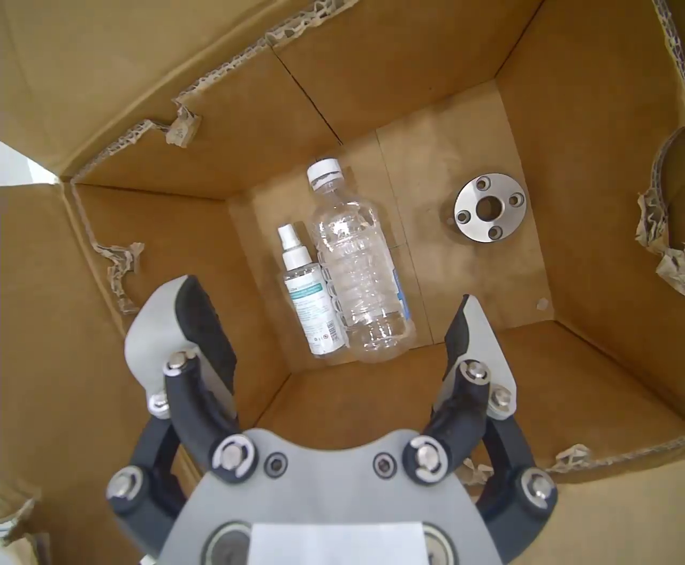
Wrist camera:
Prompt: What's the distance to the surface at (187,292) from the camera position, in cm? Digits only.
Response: 10

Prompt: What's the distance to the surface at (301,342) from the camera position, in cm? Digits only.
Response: 29

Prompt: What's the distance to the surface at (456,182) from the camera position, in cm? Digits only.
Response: 22

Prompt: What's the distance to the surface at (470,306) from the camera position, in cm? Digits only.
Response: 11

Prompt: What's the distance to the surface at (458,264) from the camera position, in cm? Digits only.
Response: 23

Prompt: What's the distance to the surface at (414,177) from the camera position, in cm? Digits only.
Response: 23

